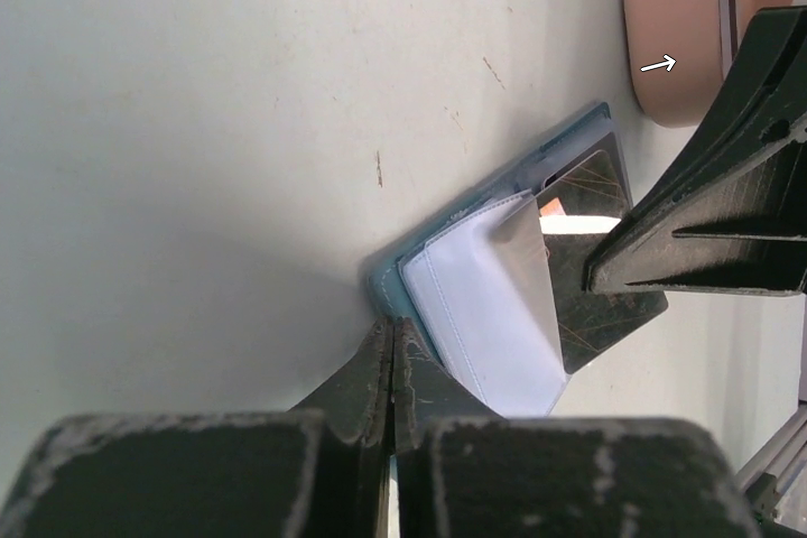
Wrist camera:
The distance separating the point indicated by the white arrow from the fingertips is 19.5 cm.
